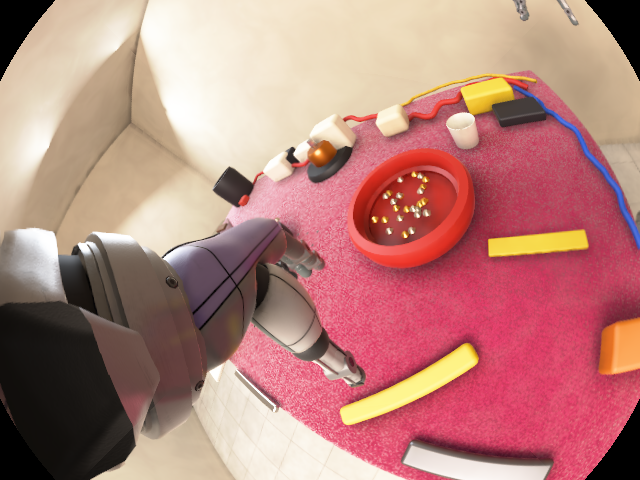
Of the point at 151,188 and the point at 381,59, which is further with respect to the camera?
the point at 151,188

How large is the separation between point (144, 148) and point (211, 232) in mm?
1469

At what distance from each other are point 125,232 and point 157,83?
1633 mm

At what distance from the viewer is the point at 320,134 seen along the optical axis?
2.273 feet

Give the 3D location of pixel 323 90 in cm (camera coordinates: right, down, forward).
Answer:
(2.2, -92.4, 111.0)

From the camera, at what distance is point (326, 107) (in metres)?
1.224

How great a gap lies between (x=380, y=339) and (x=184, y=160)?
2943 millimetres

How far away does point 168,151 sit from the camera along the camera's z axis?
212.8cm

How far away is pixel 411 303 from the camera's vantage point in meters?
0.320

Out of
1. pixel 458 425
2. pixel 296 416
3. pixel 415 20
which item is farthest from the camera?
pixel 415 20

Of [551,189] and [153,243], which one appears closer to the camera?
[551,189]

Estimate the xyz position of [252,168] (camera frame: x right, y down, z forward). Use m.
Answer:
(-0.703, -0.744, 2.083)

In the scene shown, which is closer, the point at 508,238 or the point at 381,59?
the point at 508,238

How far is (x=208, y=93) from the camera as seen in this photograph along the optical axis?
1.278 metres

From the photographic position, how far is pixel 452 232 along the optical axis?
0.916 feet

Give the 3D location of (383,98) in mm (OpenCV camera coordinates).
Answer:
(373, -832, 1039)

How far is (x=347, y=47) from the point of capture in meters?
0.809

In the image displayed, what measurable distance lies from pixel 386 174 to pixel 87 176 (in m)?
3.107

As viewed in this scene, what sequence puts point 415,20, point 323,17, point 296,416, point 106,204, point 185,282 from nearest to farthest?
point 185,282 → point 296,416 → point 415,20 → point 323,17 → point 106,204

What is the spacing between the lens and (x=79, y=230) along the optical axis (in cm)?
130.8

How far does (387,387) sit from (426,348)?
0.086m

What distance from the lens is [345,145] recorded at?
0.706 metres

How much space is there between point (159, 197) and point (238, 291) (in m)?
2.820
